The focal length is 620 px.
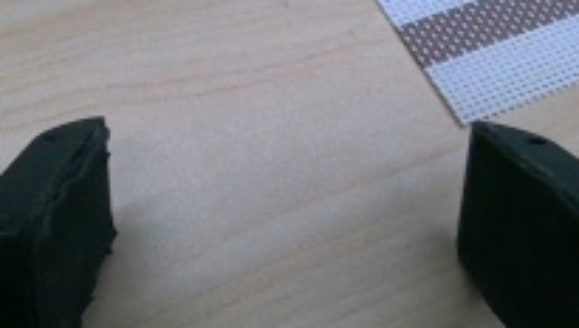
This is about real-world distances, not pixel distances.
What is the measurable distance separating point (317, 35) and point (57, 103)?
0.182 feet

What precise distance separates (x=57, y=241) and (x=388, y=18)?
0.293ft

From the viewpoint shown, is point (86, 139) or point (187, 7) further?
point (187, 7)

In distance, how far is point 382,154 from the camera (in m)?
0.119

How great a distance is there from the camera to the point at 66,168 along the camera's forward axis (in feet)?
0.252

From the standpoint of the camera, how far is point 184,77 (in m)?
0.123

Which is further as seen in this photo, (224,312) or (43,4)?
(43,4)

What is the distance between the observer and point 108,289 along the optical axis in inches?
4.05

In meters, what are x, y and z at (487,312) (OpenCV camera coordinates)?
(0.033, 0.025, 0.107)

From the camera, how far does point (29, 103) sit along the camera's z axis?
0.386ft

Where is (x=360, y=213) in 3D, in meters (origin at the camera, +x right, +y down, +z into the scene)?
(0.012, 0.009, 0.113)

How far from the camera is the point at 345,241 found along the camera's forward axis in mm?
110

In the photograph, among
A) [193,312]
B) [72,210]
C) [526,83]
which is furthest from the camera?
[526,83]

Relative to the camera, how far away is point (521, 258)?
8.2 centimetres

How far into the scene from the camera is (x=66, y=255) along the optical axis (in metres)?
0.074

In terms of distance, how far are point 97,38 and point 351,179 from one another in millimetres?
61

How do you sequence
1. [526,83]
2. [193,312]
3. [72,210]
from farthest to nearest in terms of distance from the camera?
[526,83]
[193,312]
[72,210]

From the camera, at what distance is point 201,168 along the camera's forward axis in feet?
0.376

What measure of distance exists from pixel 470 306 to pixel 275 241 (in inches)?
1.36

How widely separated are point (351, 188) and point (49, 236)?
61 millimetres

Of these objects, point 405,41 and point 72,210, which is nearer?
point 72,210

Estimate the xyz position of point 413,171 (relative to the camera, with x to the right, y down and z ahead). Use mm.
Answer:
(23, 1, 118)
